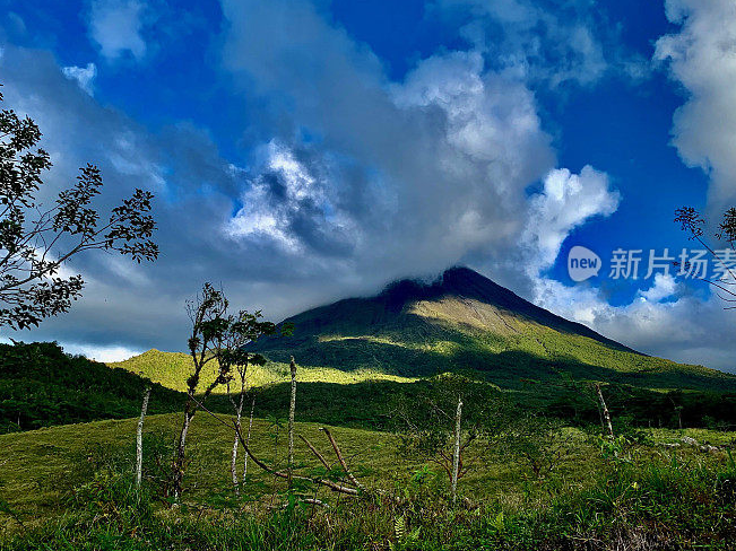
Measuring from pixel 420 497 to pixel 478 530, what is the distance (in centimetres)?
117

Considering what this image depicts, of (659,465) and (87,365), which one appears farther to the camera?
(87,365)

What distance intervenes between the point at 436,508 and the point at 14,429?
144 ft

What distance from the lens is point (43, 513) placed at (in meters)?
14.6

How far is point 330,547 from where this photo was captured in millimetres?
4434

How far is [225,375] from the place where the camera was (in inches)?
589

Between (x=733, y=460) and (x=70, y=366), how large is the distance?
215ft

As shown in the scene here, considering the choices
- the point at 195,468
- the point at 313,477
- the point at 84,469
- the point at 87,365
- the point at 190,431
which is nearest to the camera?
the point at 313,477

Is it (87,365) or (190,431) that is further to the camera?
(87,365)

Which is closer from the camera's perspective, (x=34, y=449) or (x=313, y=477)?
(x=313, y=477)

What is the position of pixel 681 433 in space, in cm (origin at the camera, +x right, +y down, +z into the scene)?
(2232, 1125, 2970)

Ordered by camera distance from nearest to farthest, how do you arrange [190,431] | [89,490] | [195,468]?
[89,490], [195,468], [190,431]

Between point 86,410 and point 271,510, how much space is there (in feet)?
156

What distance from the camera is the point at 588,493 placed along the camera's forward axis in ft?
16.8

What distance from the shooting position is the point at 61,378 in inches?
1936

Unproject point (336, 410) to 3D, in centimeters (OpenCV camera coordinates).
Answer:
(-557, 2369, 7259)

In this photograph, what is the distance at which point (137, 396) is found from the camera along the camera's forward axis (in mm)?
55405

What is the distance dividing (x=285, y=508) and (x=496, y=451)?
652 inches

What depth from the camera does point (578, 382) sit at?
416 inches

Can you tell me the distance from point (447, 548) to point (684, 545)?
95.0 inches

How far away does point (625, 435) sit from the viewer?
7.28 m

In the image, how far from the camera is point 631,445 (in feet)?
22.2

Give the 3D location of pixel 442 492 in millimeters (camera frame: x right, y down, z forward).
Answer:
(1075, 3143, 6023)
